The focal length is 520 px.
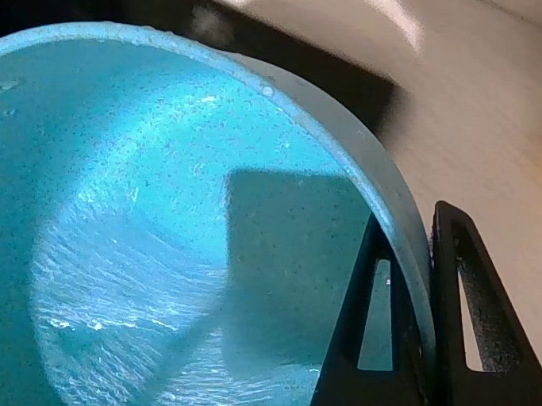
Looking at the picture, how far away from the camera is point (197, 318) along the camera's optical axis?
0.600 feet

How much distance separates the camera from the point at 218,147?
17.4 cm

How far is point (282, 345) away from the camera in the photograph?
0.575ft

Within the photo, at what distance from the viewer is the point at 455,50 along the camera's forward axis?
212mm

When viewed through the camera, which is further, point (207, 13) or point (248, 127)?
point (207, 13)

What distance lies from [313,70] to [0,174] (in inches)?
4.74

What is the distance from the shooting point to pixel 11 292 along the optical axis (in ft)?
0.587

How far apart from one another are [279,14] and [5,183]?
12.4 cm

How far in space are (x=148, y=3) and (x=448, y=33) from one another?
0.127m

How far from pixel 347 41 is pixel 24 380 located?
0.563 feet

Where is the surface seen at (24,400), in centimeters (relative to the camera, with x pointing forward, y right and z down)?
(17.1, -7.5, 6.2)

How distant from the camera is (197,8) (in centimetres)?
23.0

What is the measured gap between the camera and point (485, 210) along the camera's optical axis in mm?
204

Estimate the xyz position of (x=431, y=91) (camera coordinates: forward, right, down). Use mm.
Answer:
(212, 67, -47)

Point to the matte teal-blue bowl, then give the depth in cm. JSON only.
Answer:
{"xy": [117, 262], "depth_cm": 18.5}

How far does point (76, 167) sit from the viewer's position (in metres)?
0.179
